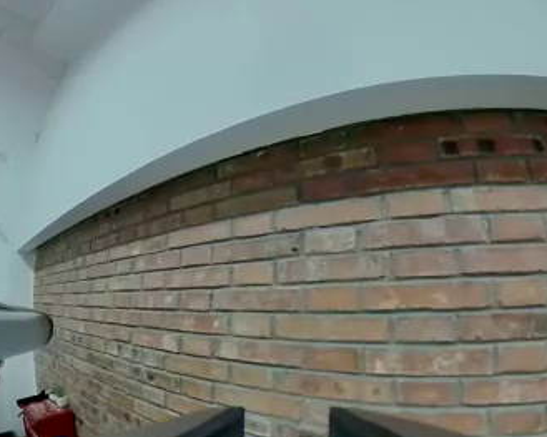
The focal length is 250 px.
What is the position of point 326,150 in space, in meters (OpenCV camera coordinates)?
(0.115, -0.152, 0.558)

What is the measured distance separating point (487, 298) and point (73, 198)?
4.057ft

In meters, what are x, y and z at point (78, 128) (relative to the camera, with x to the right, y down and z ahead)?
(-0.881, -0.458, 1.020)

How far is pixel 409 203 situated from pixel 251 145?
1.165 ft

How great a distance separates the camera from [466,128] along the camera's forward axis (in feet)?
1.427

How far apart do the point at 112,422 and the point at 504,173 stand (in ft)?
4.461

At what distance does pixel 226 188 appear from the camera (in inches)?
25.90

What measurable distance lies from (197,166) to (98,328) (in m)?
0.720

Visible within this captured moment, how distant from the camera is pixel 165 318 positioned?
0.633 m

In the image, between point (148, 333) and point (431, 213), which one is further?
point (148, 333)

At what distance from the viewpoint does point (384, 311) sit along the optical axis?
40.1 centimetres

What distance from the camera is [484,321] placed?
1.041 feet

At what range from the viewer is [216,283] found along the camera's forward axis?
58.4 centimetres

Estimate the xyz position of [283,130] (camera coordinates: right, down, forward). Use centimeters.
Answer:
(2.0, -18.4, 53.0)

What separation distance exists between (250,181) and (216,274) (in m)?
0.241

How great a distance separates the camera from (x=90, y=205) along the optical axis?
0.820m

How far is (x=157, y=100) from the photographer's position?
0.692 m

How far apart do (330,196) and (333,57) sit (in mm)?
271

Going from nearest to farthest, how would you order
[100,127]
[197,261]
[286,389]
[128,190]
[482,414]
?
[482,414] → [286,389] → [197,261] → [128,190] → [100,127]

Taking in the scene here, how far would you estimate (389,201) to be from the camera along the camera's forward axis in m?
0.462

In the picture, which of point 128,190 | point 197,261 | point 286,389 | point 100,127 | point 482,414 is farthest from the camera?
point 100,127

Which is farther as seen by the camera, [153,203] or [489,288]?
[153,203]
